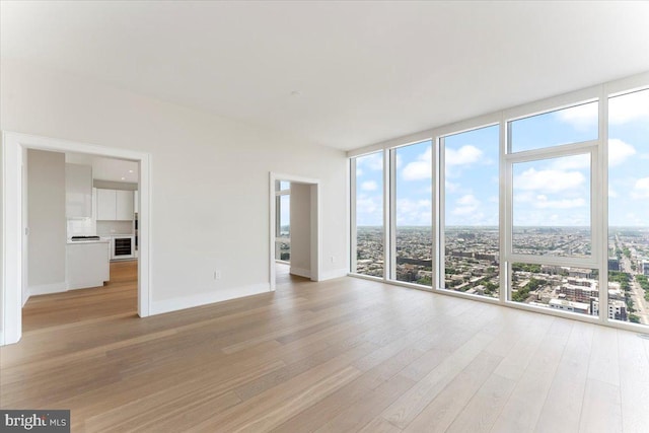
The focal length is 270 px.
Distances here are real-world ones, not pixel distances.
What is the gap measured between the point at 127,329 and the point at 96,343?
0.36 m

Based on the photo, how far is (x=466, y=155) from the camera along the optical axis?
175 inches

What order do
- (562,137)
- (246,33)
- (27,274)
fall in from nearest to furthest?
(246,33) < (562,137) < (27,274)

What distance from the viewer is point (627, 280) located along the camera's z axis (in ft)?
10.3

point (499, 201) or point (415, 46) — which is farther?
point (499, 201)

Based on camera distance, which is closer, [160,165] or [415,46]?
[415,46]

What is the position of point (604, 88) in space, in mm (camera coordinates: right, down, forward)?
(3244, -1478, 3172)

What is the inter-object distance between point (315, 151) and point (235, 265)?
106 inches

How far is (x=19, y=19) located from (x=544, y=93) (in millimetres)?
5265

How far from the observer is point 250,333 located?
2.96 metres

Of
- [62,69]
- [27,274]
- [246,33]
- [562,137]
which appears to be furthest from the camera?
[27,274]

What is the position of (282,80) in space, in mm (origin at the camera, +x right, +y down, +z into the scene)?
(-475, -1533, 3094)

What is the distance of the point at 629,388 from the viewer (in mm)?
1970

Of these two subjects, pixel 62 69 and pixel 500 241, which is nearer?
pixel 62 69

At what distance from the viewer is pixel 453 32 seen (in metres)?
2.29

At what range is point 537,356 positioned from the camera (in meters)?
2.45

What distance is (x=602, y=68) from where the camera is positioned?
2865 mm

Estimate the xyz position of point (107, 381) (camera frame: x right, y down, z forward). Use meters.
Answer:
(-1.63, 1.24, 2.06)

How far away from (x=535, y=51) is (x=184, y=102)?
401cm

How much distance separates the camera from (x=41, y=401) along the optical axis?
1823 mm

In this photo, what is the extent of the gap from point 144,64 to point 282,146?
2.43 m

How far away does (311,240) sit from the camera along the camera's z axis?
571 cm

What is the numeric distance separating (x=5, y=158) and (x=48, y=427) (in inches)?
99.3
